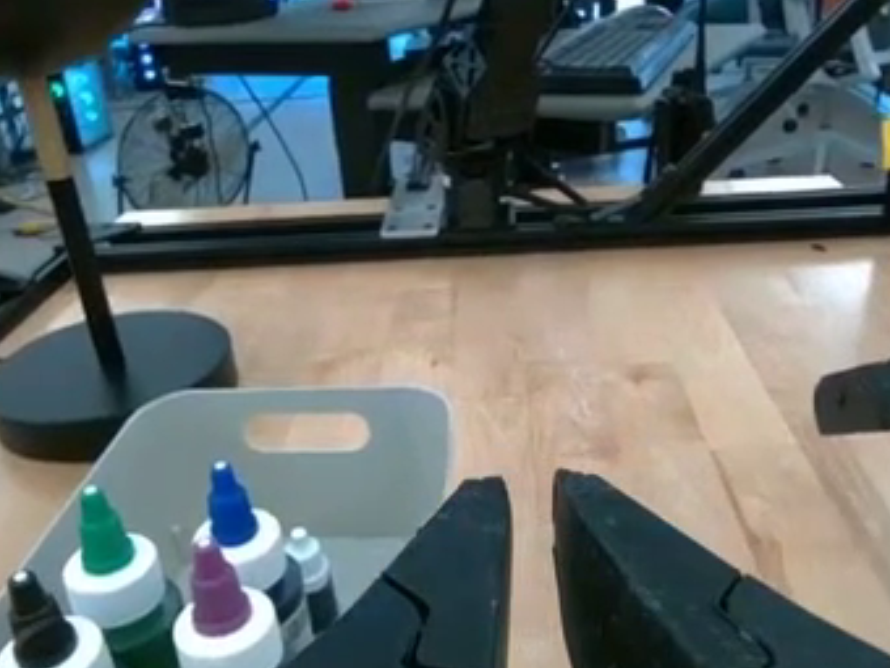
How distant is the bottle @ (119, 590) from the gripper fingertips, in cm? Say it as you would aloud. Eighteen centimetres.
